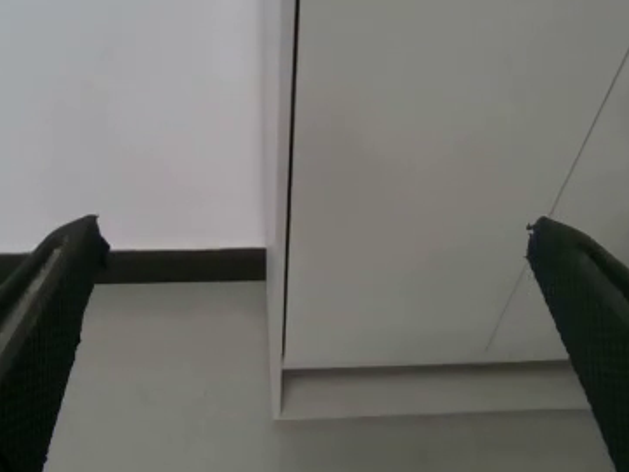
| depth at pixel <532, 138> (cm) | 49.4 |
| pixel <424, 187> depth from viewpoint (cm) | 51.5 |
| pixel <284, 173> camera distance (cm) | 48.2 |
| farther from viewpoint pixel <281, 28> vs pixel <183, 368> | pixel <183, 368> |
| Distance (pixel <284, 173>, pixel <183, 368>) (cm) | 47.0 |
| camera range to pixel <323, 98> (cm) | 43.7 |
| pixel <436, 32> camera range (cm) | 41.5 |
